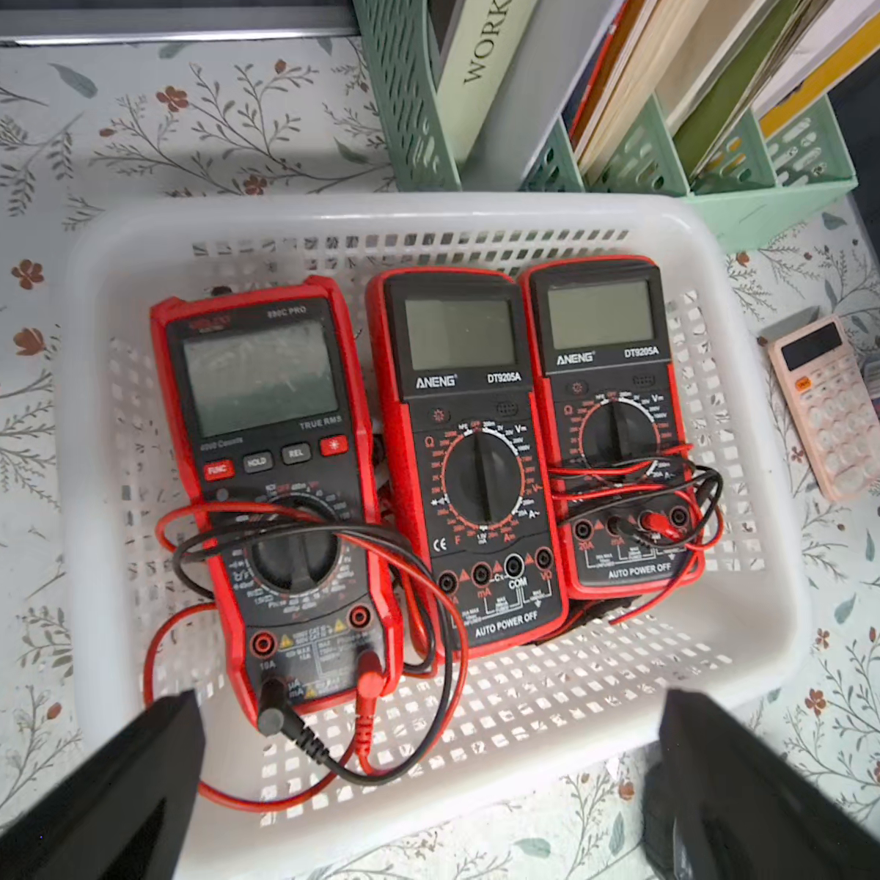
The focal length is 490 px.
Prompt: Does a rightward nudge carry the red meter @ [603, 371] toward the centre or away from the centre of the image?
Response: away from the centre

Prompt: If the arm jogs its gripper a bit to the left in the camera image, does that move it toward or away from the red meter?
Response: away from

